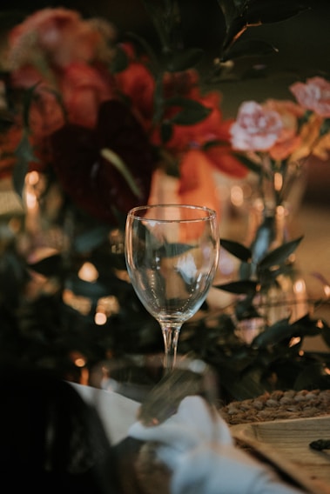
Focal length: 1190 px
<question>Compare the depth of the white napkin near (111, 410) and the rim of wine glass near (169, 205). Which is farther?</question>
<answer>rim of wine glass</answer>
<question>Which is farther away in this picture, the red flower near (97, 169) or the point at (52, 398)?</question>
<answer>red flower near (97, 169)</answer>
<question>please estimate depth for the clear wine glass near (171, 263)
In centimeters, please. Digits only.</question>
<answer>90.3</answer>
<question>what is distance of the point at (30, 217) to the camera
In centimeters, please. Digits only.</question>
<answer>142.2</answer>
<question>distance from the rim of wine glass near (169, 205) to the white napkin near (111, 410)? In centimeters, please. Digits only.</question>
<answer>21.3</answer>
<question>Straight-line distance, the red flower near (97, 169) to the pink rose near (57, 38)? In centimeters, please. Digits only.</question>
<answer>20.5</answer>
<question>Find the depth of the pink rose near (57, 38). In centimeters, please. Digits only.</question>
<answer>129.9</answer>
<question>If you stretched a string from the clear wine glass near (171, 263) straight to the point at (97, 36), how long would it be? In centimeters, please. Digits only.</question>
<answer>49.2</answer>
